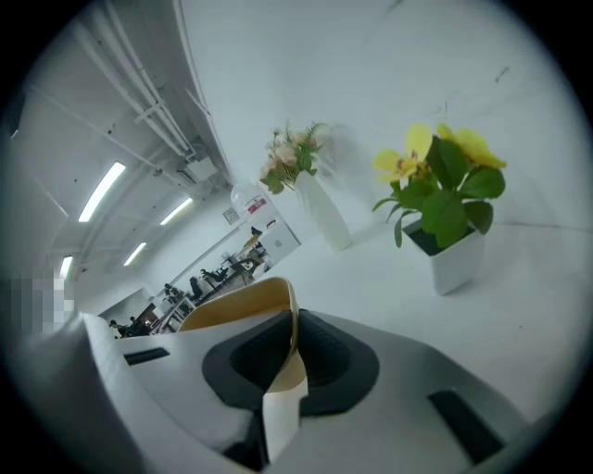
distance the spot at pixel column 243, row 186 and the spot at pixel column 171, row 272
Give it in m. Tell me briefly.
Estimated: 5.87 m.

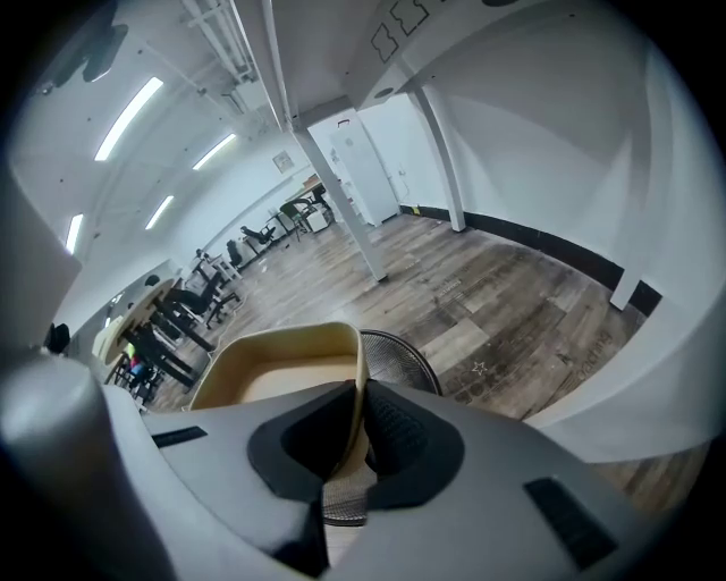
distance the spot at pixel column 289, row 304 and the spot at pixel column 234, row 167
Give it in m. Tell me briefly.
Estimated: 5.52 m.

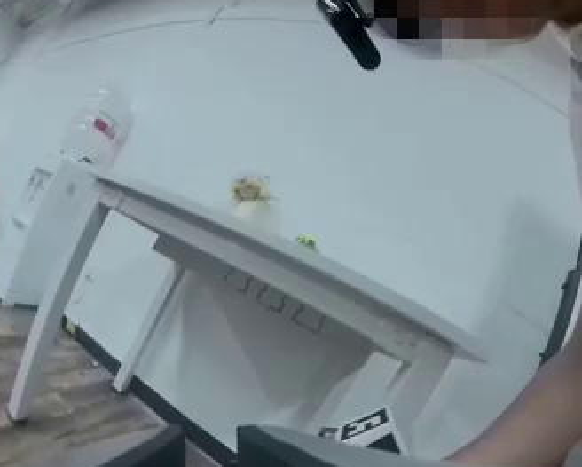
distance the spot at pixel column 274, row 414 and the spot at pixel column 80, row 386
Give it in m. Tell me briefly.
Estimated: 0.78 m.

